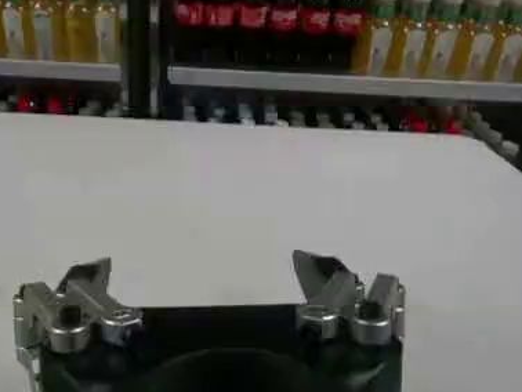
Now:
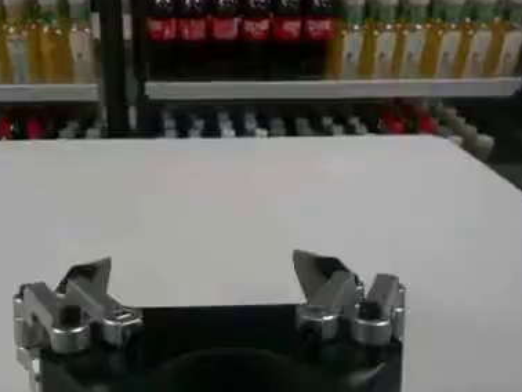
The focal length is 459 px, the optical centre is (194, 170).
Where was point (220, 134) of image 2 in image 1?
[239, 122]
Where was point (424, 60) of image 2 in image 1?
[453, 61]
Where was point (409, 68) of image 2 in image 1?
[437, 68]
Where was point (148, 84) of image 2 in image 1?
[171, 69]
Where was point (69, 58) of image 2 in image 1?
[94, 37]
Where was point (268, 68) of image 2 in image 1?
[293, 59]
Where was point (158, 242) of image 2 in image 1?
[180, 223]
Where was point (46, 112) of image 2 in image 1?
[67, 91]
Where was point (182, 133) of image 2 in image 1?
[202, 118]
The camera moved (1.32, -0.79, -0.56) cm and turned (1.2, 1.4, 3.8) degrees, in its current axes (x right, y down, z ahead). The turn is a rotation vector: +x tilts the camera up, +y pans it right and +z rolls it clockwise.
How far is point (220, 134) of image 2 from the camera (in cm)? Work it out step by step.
In image 1: (239, 122)
Lens distortion: small
Corrected for the turn = (239, 122) rotated by (-1.2, -1.4, -3.8) degrees = (225, 129)
Shift in x = 225 - 220 = 5 px, too small to triangulate
Depth ~ 117.1 cm
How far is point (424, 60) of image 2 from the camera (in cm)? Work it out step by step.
In image 1: (453, 61)
Lens distortion: small
Corrected for the turn = (453, 61) rotated by (-1.2, -1.4, -3.8) degrees = (430, 56)
Shift in x = 430 - 424 = 6 px, too small to triangulate
Depth ~ 106.7 cm
